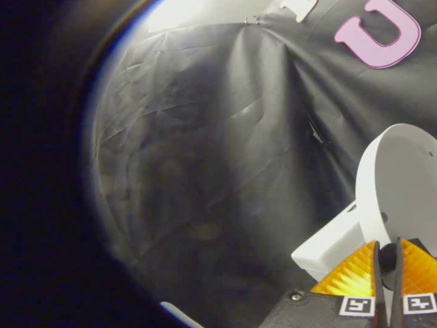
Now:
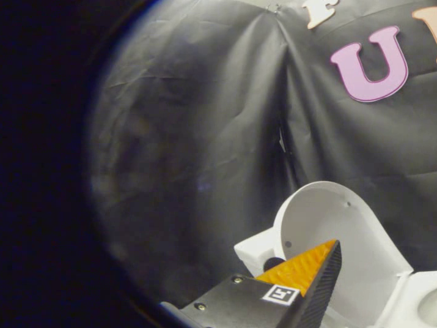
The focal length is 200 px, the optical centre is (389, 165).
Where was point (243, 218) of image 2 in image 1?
[297, 221]
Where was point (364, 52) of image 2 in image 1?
[366, 23]
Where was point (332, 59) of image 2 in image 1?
[336, 38]
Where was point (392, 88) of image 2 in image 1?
[410, 45]
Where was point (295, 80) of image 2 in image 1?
[307, 71]
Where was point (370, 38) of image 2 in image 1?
[366, 8]
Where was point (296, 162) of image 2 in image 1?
[337, 149]
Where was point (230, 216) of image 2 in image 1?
[282, 224]
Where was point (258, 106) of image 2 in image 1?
[278, 104]
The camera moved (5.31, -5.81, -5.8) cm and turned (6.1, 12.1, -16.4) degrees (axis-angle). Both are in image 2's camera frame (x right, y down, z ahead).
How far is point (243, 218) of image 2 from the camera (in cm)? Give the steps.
In image 1: (297, 221)
Lens distortion: too large to triangulate
Depth ≈ 57.4 cm
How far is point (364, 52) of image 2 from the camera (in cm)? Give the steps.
In image 1: (366, 23)
Lens distortion: too large to triangulate
Depth ≈ 65.6 cm
